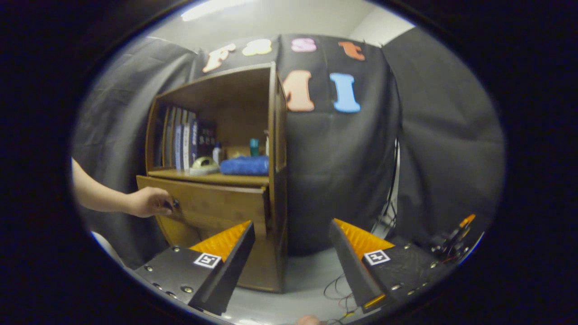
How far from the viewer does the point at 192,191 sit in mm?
360

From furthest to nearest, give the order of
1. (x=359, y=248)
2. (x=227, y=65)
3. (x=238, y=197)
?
(x=227, y=65) → (x=238, y=197) → (x=359, y=248)

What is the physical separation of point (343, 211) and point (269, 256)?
0.695m

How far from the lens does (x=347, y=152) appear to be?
0.854 m

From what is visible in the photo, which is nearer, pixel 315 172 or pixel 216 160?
pixel 216 160

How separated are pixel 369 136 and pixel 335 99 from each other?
34.5 centimetres

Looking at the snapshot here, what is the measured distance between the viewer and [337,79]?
0.792 metres

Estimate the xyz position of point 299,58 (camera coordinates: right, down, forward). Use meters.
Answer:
(0.053, -0.910, 0.775)

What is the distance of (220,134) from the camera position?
79.0cm

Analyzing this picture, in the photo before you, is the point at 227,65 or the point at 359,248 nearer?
the point at 359,248

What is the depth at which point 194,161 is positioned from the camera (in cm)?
60.1

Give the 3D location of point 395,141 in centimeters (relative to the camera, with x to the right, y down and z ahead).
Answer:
(77.9, -23.0, 90.1)

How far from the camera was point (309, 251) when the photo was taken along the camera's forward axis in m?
0.964

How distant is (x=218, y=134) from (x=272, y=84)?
57.8 centimetres

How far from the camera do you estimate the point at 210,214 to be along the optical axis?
364 mm

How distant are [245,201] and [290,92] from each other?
77.2 cm

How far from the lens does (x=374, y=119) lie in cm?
81.5

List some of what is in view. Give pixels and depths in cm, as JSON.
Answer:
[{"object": "brown wooden cabinet", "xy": [235, 212], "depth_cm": 36.1}, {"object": "folded blue cloth", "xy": [244, 165], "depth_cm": 47.2}]
